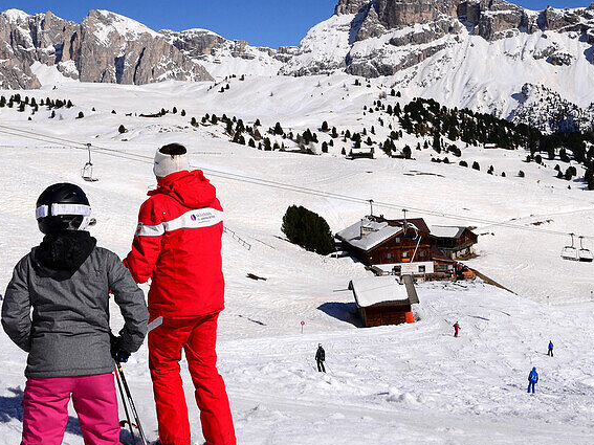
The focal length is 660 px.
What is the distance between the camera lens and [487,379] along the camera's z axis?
21.5 meters

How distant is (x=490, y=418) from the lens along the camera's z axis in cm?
1039

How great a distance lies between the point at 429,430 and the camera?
7813 mm

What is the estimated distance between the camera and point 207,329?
18.5 ft

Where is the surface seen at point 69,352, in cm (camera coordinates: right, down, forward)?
(-139, 79, 404)

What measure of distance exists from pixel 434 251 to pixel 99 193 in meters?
34.9

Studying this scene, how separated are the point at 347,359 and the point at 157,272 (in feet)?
65.4

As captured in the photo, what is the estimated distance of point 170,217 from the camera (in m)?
5.23

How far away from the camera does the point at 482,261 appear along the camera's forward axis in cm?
6900

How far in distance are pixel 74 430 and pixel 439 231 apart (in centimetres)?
6969

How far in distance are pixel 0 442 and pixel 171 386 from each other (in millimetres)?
1987

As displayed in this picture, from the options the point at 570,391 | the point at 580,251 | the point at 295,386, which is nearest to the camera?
the point at 295,386

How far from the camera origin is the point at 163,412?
18.8ft

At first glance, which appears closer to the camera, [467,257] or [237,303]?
[237,303]

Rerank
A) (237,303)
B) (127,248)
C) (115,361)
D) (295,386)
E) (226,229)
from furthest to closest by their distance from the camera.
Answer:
(226,229) → (127,248) → (237,303) → (295,386) → (115,361)

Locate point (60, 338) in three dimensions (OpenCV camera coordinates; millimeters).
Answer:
(-1447, 712, 4040)

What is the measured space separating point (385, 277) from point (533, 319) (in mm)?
9159

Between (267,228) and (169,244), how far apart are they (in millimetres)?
64918

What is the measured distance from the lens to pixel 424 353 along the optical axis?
27604mm

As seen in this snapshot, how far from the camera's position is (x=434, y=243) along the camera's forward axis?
7253 cm

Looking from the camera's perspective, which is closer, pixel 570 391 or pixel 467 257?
pixel 570 391

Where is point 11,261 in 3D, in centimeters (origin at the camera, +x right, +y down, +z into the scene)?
(-1683, 229, 3891)

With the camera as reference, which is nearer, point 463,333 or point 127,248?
point 463,333
